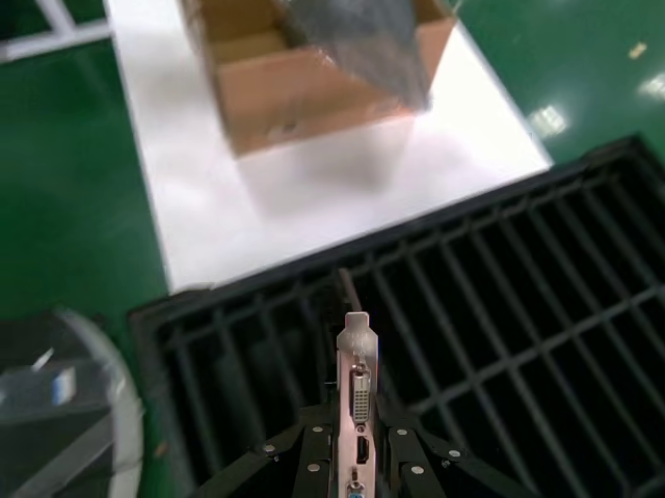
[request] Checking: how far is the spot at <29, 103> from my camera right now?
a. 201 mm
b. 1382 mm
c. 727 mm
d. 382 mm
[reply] b
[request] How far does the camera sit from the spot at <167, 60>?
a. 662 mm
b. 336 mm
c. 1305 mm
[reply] a
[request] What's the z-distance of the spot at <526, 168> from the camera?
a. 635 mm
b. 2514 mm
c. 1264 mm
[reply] a
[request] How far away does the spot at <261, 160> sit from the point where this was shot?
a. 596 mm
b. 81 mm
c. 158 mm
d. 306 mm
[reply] a
